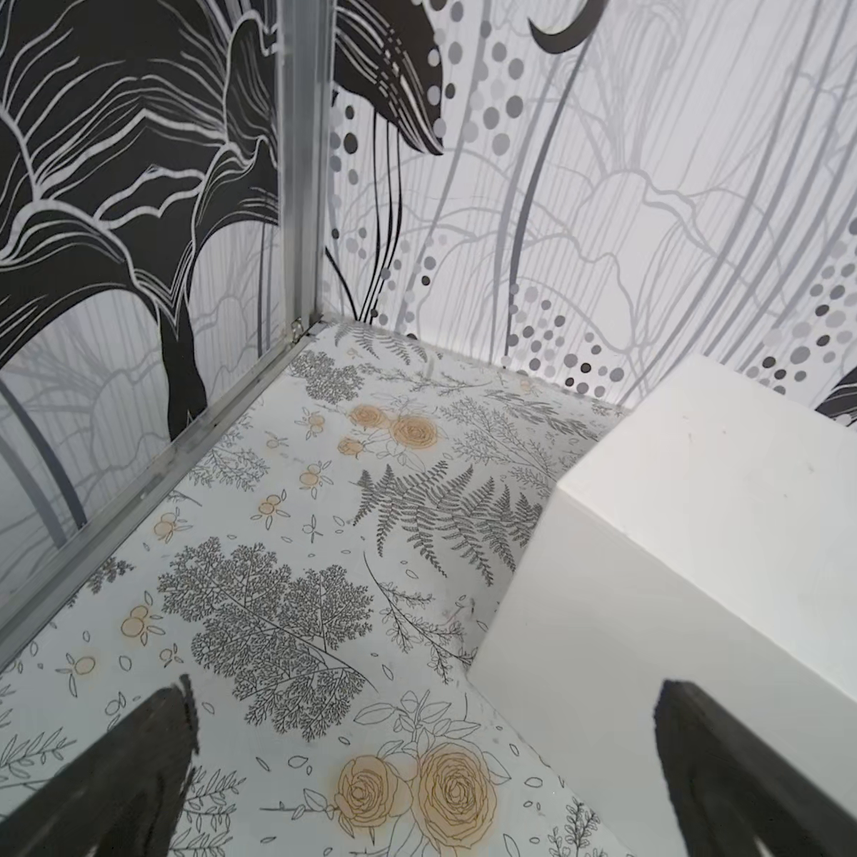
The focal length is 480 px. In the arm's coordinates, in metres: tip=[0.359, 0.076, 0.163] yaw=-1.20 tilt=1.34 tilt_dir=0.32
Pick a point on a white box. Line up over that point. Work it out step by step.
White box: pixel (800, 556)
Spot straight below the gripper: below the image
Offset right in the image ≈ 0.134 m
Offset up in the image ≈ 0.057 m
Image right, in the arm's axes = (cos(yaw), sin(yaw)) = (cos(-1.20), sin(-1.20)) = (0.362, -0.932)
Image up, in the arm's axes = (-sin(yaw), cos(yaw)) = (0.932, 0.362)
Move = offset right × image right + offset up × image up = 0.134 × (0.362, -0.932) + 0.057 × (0.932, 0.362) = (0.102, -0.104) m
Target = tip + move = (0.359, 0.076) + (0.102, -0.104) = (0.461, -0.028) m
Distance to move = √(0.102² + (-0.104)²) = 0.146 m
Lined up before the move (within 0.02 m)? 0.146 ≥ 0.02, so no
